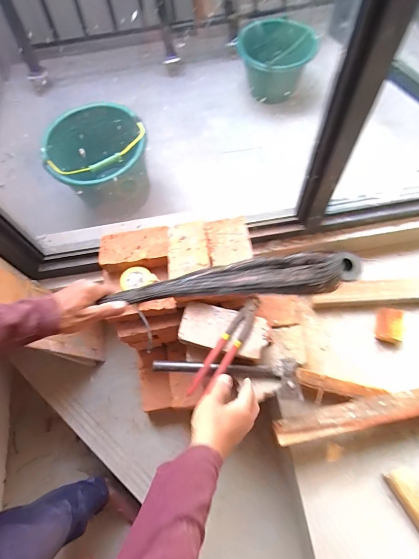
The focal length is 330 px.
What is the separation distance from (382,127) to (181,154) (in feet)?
2.321

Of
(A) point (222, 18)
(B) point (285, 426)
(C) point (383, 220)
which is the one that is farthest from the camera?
(A) point (222, 18)

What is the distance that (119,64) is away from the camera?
1350mm

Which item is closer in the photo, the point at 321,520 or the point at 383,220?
the point at 321,520

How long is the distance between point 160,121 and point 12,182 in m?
0.562

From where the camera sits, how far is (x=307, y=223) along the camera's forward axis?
31.19 inches

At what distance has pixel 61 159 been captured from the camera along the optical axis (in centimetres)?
95.4

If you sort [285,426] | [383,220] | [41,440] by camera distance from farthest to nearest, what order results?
1. [41,440]
2. [383,220]
3. [285,426]

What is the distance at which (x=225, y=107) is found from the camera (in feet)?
4.120

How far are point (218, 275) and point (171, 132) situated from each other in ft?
2.994

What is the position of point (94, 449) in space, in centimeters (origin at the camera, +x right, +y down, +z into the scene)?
(-30.8, 45.7, 88.8)

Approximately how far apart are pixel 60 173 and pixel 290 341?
0.709 metres

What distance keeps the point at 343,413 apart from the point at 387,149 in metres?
0.964

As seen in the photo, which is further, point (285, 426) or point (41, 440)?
point (41, 440)

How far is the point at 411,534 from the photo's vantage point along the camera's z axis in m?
0.627

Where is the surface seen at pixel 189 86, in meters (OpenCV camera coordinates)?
(-0.078, -0.749, 1.284)

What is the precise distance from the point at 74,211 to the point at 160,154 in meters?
0.357

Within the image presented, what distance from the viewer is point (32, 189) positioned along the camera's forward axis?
1.129 metres

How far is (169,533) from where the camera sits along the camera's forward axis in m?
0.314

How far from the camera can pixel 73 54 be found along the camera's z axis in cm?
129.8

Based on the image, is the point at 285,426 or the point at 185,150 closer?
the point at 285,426

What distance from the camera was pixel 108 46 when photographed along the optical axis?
129.5 centimetres

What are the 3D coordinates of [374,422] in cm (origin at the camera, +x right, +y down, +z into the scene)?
(32.2, 27.8, 64.4)
